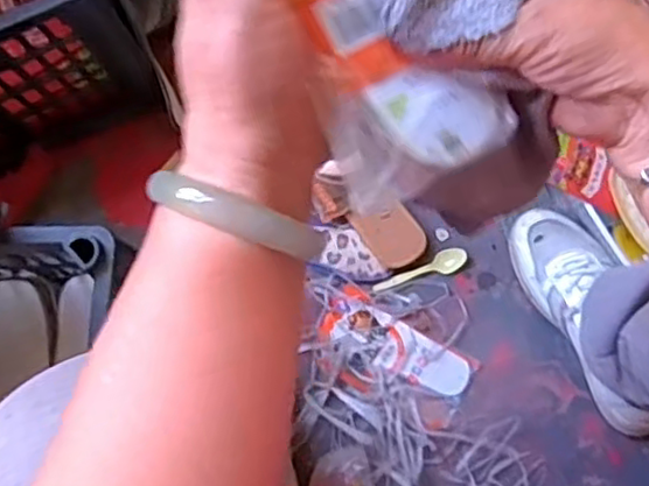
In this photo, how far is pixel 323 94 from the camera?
0.965ft

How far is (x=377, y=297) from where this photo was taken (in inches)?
31.94

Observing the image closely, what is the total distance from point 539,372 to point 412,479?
0.567 feet

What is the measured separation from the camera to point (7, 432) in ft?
1.148

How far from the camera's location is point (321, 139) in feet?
0.980

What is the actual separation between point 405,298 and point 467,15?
546 mm

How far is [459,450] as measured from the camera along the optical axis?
0.777 meters

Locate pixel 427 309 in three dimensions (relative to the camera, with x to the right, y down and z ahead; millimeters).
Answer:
(114, 68, 809)

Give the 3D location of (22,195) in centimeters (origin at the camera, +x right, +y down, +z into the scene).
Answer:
(-35.0, -6.0, 86.4)

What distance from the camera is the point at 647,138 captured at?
29.5cm

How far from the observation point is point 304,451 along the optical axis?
77.5 centimetres

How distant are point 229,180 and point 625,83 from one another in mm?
161

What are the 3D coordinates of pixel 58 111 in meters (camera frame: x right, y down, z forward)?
(-0.296, -0.150, 0.813)

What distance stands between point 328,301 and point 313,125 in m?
0.521

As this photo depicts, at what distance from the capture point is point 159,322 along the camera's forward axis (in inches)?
10.83

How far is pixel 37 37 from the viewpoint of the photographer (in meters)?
0.677
